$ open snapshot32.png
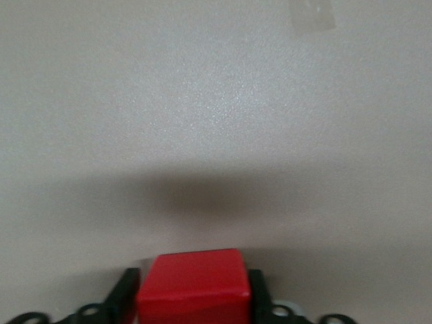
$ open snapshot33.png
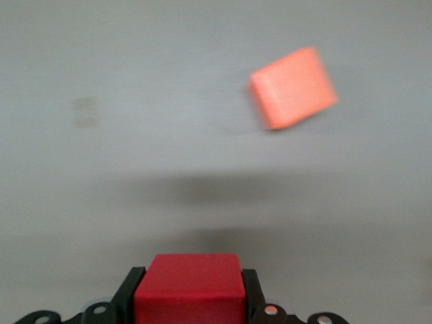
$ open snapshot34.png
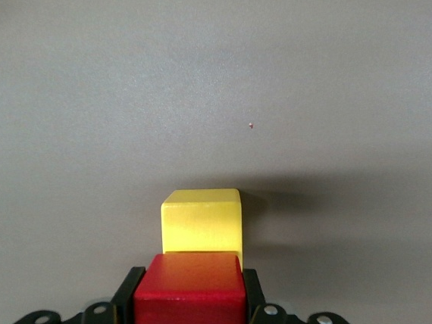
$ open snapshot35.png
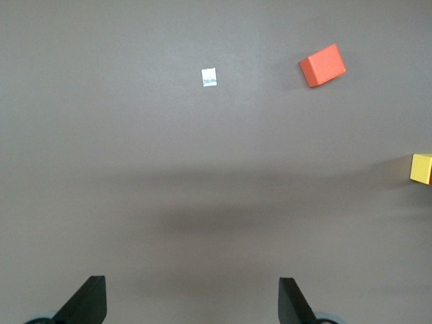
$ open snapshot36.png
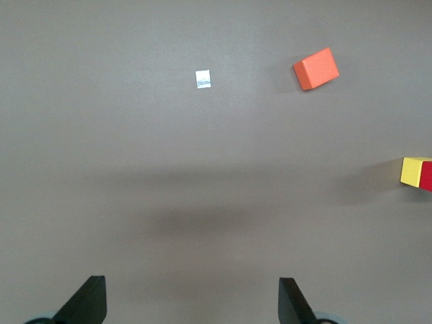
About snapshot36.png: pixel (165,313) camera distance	23 in
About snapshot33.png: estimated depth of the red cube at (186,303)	5 in
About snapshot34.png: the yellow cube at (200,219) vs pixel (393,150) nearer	The yellow cube at (200,219)
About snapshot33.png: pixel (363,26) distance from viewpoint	11 in
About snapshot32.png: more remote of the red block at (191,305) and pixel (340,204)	Pixel (340,204)
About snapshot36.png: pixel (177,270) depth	23 in
